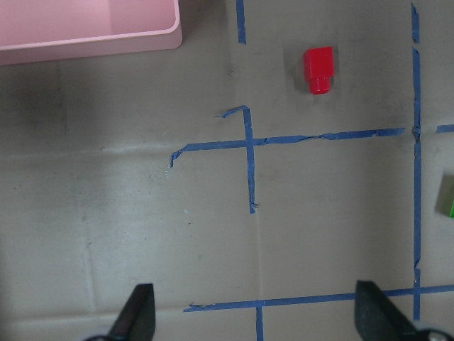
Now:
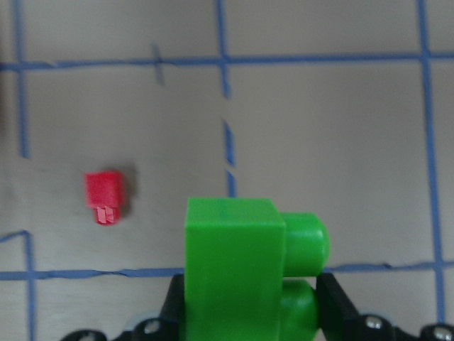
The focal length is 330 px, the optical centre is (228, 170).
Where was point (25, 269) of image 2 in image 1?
[245, 138]
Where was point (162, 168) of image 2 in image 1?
[359, 47]
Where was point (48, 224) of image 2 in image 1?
[263, 99]
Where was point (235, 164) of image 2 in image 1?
[419, 41]
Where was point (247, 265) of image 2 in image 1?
out of view
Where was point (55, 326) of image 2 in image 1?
[271, 182]
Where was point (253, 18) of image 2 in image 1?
out of view
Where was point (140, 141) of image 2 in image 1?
[340, 23]
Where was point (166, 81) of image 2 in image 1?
out of view
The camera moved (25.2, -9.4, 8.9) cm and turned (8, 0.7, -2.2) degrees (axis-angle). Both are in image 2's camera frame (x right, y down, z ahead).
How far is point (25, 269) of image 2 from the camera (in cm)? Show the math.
Same point in image 1: (245, 138)
Lens distortion: small
Corrected for the turn = (245, 138) rotated by (-8, -0.7, 2.2) degrees = (241, 185)
Disparity in x = 241 - 25 = 216 px
Pixels from centre = 241 - 228 = 13 px
Depth = (focal length × move right - pixels from centre × move ahead) / disparity = (330 × 25.2 - 13 × 8.9) / 216 = (8316 - 115.7) / 216 = 8200.3 / 216 = 38.0 cm
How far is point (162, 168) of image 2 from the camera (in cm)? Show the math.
Same point in image 1: (359, 47)
Lens distortion: small
Corrected for the turn = (359, 47) rotated by (-8, -0.7, 2.2) degrees = (353, 102)
Disparity in x = 353 - 162 = 191 px
Pixels from centre = 353 - 228 = 125 px
Depth = (focal length × move right - pixels from centre × move ahead) / disparity = (330 × 25.2 - 125 × 8.9) / 191 = (8316 - 1112.5) / 191 = 7203.5 / 191 = 37.7 cm
